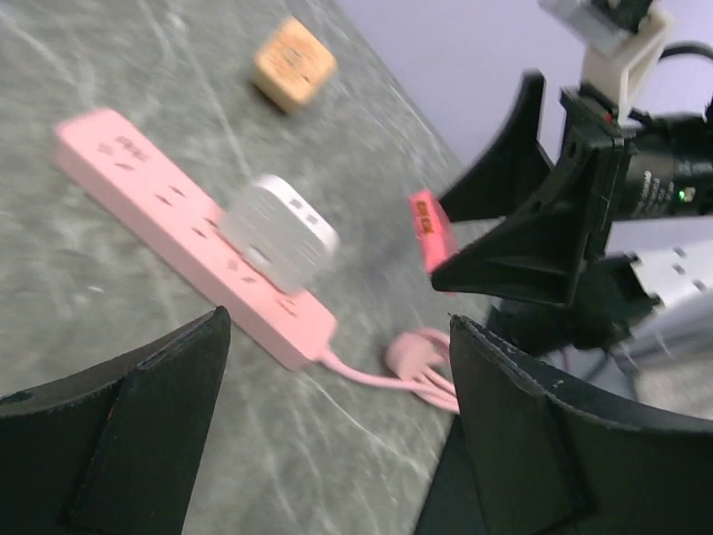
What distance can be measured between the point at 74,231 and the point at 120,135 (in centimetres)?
6.4

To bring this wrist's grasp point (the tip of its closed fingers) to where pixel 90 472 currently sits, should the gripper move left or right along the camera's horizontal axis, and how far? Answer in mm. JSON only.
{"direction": "left", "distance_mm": 39}

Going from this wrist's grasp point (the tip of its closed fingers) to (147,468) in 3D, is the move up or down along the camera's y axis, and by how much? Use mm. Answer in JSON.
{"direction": "down", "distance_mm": 25}

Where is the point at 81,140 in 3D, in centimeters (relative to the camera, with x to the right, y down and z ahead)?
(-15.3, -7.3, 24.2)

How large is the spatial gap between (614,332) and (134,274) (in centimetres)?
41.4

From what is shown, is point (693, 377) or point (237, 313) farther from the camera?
point (693, 377)

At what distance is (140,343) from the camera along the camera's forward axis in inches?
9.43

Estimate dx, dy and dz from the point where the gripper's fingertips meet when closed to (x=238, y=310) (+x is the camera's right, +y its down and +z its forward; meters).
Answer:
(-0.067, 0.007, 0.124)

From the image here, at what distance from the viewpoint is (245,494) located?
23.9 cm

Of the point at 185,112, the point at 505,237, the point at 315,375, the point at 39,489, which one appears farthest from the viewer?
the point at 185,112

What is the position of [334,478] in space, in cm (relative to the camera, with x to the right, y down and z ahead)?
(-1.3, 13.5, 28.1)

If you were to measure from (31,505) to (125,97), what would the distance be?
1.042ft

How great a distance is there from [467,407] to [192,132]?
0.307 m

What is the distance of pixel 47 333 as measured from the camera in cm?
21.2

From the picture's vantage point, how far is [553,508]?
0.072 m

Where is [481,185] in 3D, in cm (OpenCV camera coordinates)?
(9.1, -6.1, 31.1)

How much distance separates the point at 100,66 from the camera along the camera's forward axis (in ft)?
1.019

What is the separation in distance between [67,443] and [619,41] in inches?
10.14

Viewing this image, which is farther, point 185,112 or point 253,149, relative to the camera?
point 253,149

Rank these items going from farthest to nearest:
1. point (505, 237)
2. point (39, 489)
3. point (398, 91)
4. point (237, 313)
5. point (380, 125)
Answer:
1. point (398, 91)
2. point (380, 125)
3. point (237, 313)
4. point (505, 237)
5. point (39, 489)

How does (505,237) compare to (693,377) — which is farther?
(693,377)

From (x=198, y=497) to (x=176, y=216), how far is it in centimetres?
15.6

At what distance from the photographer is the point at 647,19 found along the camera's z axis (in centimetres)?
19.7

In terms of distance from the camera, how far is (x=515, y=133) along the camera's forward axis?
28.9 centimetres

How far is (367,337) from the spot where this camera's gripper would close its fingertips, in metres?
0.219

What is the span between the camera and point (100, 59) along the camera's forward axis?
1.028 feet

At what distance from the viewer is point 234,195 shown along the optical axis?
13.33 inches
